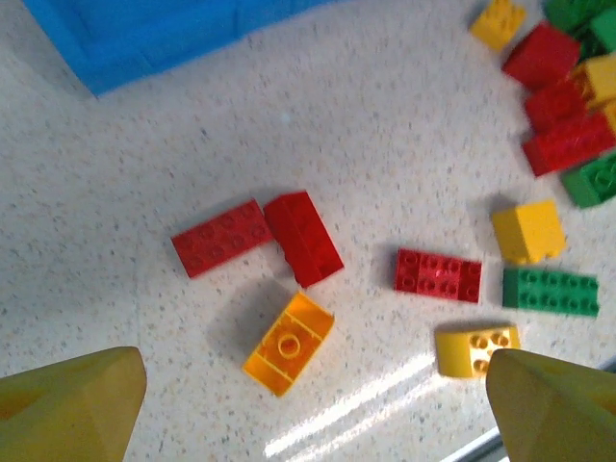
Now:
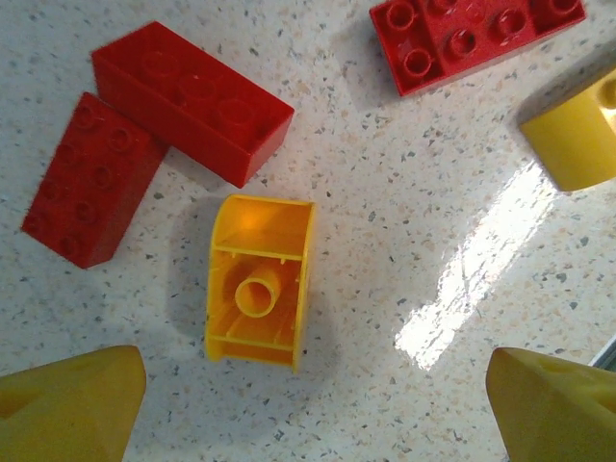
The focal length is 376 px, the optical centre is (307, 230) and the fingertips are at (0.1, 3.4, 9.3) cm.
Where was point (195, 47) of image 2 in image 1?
[315, 210]
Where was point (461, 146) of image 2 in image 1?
[406, 327]
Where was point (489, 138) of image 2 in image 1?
[420, 330]
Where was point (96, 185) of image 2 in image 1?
[232, 242]
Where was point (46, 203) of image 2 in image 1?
[197, 235]
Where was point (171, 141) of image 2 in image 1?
[284, 247]
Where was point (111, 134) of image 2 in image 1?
[256, 225]
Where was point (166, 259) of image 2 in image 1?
[227, 297]
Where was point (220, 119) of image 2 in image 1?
[315, 251]
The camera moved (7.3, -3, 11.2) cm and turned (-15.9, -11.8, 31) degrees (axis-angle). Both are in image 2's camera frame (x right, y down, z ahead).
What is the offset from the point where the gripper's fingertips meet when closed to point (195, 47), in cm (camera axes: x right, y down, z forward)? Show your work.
Match in image 1: (315, 210)
Lens distortion: small
Corrected for the turn = (315, 210) rotated by (15.9, 11.8, -31) degrees = (351, 81)
Disparity in x = 351 - 195 = 156 px
Pixels from centre = 351 - 307 = 44 px
Depth = (focal length · move right - pixels from centre · move ahead) / disparity = (376 · 7.3 - 44 · 11.2) / 156 = (2744.8 - 492.8) / 156 = 2252 / 156 = 14.4 cm
Right of the camera = (x - centre x) · depth / focal length = (195 - 307) · 14.4 / 376 = -4.3 cm
Down from the camera = (y - centre y) · depth / focal length = (47 - 230) · 14.4 / 376 = -7.0 cm
From the fingertips = (right, down, depth) - fingertips = (-4.3, -7.0, 14.4) - (0.1, 3.4, 9.3) = (-4.4, -10.4, 5.1) cm
Between the fingers? no
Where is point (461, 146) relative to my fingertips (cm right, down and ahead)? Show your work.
Match in image 1: (406, 327)
Lens distortion: small
Corrected for the turn = (406, 327) rotated by (15.9, 11.8, -31) degrees = (501, 138)
Disparity in x = 501 - 461 = 40 px
Pixels from centre = 501 - 307 = 194 px
Depth = (focal length · move right - pixels from centre · move ahead) / disparity = (376 · 7.3 - 194 · 11.2) / 40 = (2744.8 - 2172.8) / 40 = 572 / 40 = 14.3 cm
Right of the camera = (x - centre x) · depth / focal length = (461 - 307) · 14.3 / 376 = 5.9 cm
Down from the camera = (y - centre y) · depth / focal length = (146 - 230) · 14.3 / 376 = -3.2 cm
From the fingertips = (right, down, depth) - fingertips = (5.9, -3.2, 14.3) - (0.1, 3.4, 9.3) = (5.8, -6.6, 5.0) cm
Between the fingers? no
